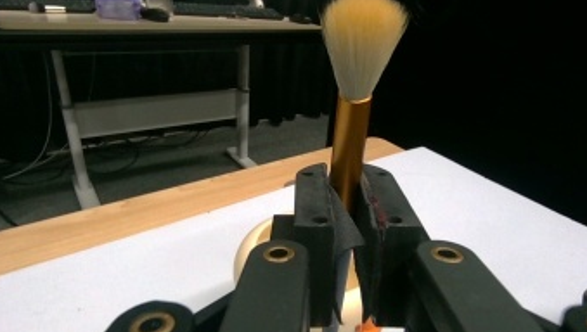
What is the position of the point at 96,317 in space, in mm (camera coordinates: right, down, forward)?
(-155, 119, 292)

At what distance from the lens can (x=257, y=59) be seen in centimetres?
209.1

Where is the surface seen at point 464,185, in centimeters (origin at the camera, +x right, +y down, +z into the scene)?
(24.4, 2.8, 52.5)

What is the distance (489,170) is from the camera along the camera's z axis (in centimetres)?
118.7

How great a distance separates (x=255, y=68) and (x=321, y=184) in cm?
209.7

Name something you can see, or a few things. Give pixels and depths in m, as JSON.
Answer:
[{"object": "brush", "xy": [350, 134], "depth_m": 0.094}]

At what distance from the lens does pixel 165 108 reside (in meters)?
1.615

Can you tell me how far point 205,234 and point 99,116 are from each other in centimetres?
131.8

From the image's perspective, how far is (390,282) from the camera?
7.9cm

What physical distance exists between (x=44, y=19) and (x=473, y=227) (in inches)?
43.86

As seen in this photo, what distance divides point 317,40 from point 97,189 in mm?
1119

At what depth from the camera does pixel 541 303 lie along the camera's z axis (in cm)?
33.8

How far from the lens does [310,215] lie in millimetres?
82

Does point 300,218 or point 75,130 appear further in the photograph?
point 75,130

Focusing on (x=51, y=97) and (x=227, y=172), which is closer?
(x=51, y=97)

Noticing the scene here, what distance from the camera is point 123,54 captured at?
146.8cm

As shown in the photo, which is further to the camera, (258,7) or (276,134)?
(276,134)

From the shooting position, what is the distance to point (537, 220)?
465mm
